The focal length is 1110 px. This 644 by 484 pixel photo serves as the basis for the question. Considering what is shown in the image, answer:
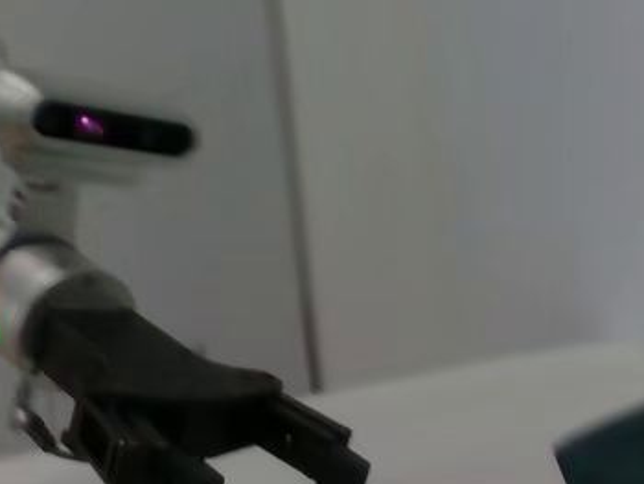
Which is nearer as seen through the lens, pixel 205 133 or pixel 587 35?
pixel 587 35

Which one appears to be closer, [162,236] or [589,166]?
[589,166]

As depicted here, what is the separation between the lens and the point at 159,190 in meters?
1.55

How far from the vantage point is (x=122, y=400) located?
442 millimetres

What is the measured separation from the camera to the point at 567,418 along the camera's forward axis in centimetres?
72.6

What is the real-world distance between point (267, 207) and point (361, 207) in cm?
25.5

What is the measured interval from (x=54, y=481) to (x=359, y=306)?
0.72 m

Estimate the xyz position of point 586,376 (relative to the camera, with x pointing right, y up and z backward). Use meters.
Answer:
(0.195, -0.099, -0.838)

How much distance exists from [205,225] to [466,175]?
558mm

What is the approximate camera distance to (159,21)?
1529 mm

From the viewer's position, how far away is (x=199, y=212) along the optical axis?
5.123ft

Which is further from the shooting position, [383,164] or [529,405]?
[383,164]

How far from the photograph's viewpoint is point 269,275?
5.201 ft

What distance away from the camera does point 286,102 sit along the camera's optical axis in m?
1.55

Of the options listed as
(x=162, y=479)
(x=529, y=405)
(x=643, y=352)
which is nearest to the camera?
(x=162, y=479)

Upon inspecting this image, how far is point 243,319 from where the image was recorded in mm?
1589

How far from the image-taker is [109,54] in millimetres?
1521

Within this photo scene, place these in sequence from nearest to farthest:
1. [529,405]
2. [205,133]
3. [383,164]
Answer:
[529,405], [383,164], [205,133]

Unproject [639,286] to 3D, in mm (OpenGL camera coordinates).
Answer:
(249, -34, -887)

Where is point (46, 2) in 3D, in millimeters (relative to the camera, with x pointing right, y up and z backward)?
(-374, 326, -1499)

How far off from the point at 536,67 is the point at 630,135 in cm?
13.0

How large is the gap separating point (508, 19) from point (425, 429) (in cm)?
42.1

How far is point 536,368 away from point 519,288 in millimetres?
175
